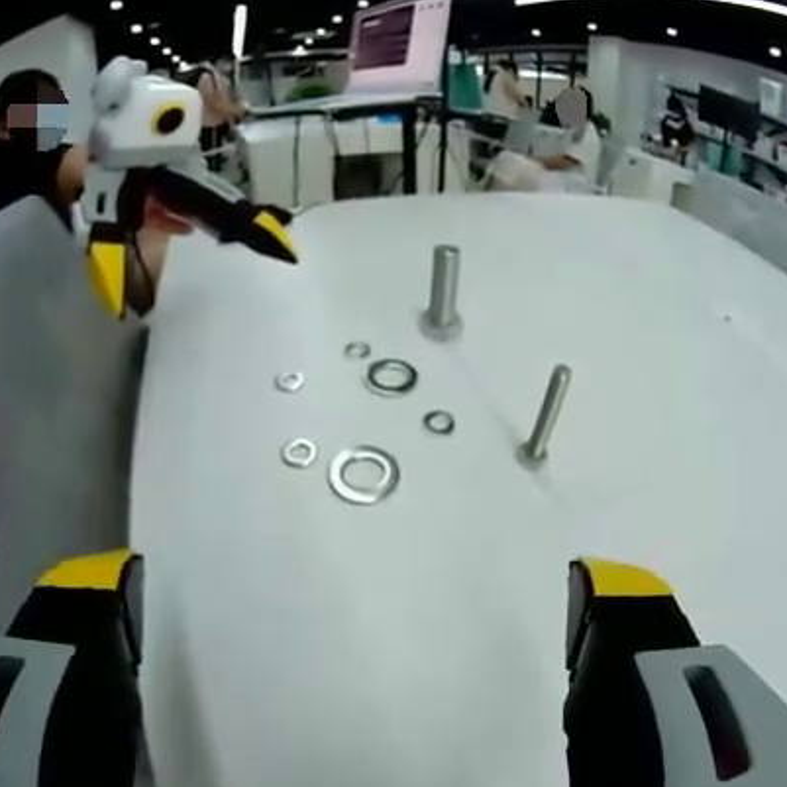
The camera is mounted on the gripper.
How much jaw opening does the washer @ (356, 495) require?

Maybe 4 cm.

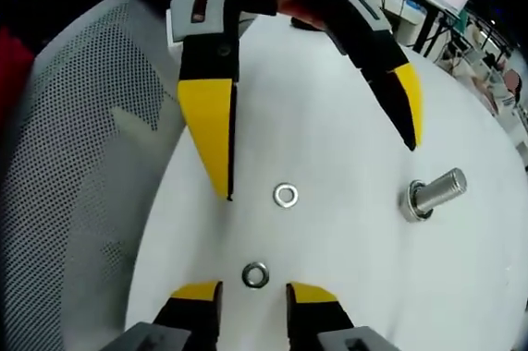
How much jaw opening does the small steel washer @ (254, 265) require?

Maybe 2 cm.

